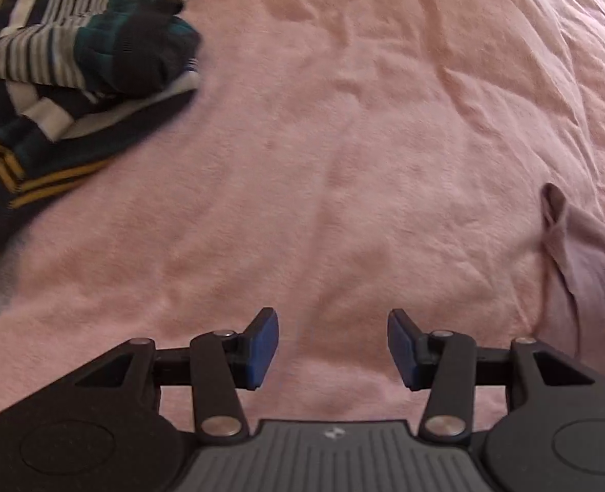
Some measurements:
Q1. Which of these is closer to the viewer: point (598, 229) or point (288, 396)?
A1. point (288, 396)

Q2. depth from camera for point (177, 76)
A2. about 22.4 cm

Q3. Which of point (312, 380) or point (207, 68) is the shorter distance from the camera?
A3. point (312, 380)

